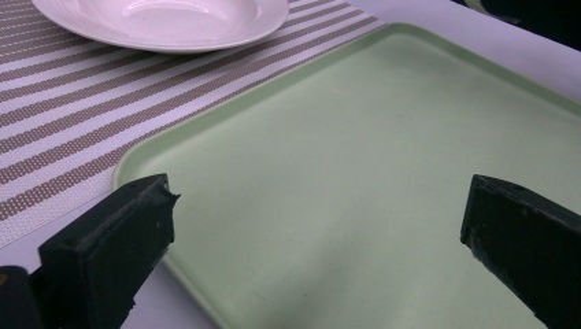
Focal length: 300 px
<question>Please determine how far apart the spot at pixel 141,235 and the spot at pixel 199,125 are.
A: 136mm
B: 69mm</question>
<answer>A</answer>
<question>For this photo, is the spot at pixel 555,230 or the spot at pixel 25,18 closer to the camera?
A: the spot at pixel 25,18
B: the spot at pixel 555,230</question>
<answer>B</answer>
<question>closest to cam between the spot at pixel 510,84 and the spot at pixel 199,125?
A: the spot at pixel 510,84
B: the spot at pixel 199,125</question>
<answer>B</answer>
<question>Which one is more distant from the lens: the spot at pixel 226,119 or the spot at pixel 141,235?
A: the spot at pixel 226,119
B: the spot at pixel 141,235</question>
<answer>A</answer>
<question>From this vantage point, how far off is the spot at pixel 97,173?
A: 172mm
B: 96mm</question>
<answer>A</answer>
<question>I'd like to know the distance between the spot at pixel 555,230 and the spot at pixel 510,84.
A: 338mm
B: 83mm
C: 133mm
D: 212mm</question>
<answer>A</answer>
